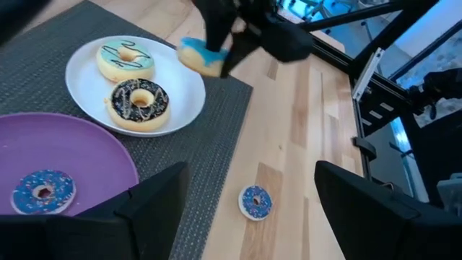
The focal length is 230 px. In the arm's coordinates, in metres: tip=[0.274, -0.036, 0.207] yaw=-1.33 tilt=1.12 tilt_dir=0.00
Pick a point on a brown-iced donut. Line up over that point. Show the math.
Brown-iced donut: pixel (138, 102)
Spot straight below the gripper: below the picture
Offset right in the picture ≈ -0.075 m
Offset up in the picture ≈ 0.189 m
Picture right, in the arm's axes = (cos(yaw), sin(yaw)) = (cos(-1.33), sin(-1.33)) = (0.238, -0.971)
Picture up, in the arm's axes = (-sin(yaw), cos(yaw)) = (0.971, 0.238)
Move = offset right · picture right + offset up · picture up = -0.075 · (0.238, -0.971) + 0.189 · (0.971, 0.238) = (0.166, 0.118) m
Target = tip + move = (0.274, -0.036) + (0.166, 0.118) = (0.440, 0.082) m
Distance to move = √(0.166² + 0.118²) = 0.204 m
Lined up before the move (within 0.02 m)? 0.204 ≥ 0.02, so no
